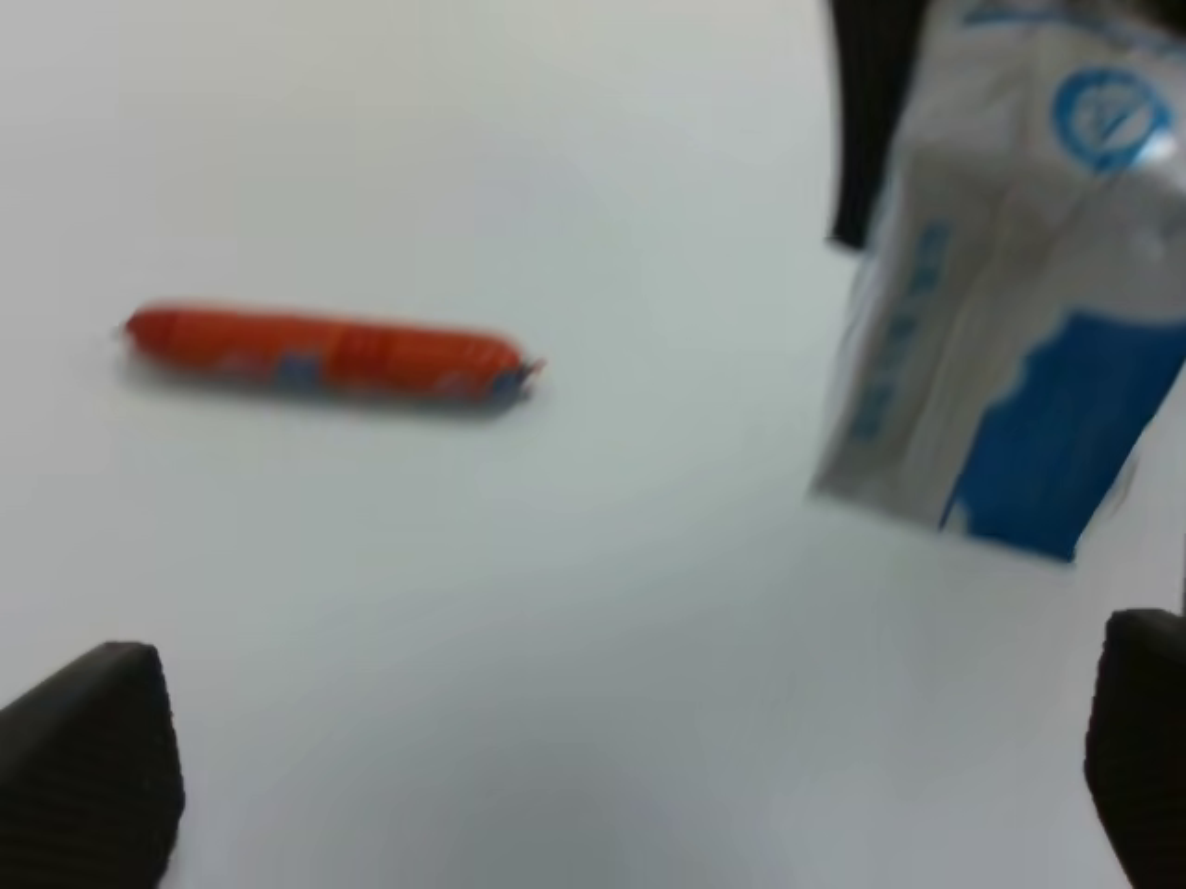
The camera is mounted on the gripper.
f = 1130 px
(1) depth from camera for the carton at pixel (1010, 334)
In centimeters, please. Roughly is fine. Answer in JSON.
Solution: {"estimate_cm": 15}
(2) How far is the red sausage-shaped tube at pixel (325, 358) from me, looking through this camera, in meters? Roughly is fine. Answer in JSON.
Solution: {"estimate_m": 0.44}
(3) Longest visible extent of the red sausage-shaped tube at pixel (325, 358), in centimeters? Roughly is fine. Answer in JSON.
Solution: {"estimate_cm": 17}
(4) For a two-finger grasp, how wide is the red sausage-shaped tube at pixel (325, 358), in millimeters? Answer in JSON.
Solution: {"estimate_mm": 29}
